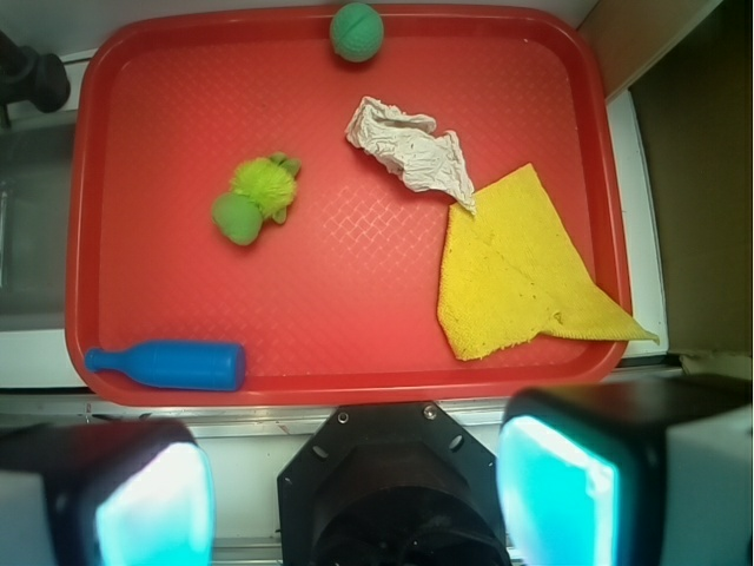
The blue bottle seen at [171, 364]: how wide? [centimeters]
3.3 centimeters
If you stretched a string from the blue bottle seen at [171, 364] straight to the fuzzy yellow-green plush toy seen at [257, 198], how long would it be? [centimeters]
12.7 centimeters
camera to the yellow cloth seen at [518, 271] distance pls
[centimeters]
28.3 centimeters
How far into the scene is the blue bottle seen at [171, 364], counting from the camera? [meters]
0.256 meters
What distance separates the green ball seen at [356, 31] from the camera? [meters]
0.284 meters
